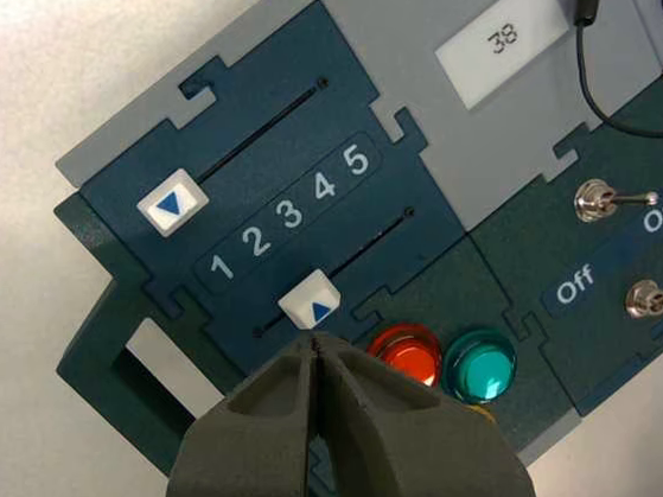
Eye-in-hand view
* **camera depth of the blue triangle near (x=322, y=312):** 17.9 centimeters
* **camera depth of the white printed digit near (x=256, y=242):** 17.7 centimeters
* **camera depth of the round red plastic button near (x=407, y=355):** 19.5 centimeters
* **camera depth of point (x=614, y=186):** 21.7 centimeters
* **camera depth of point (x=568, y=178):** 21.0 centimeters
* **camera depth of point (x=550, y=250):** 21.4 centimeters
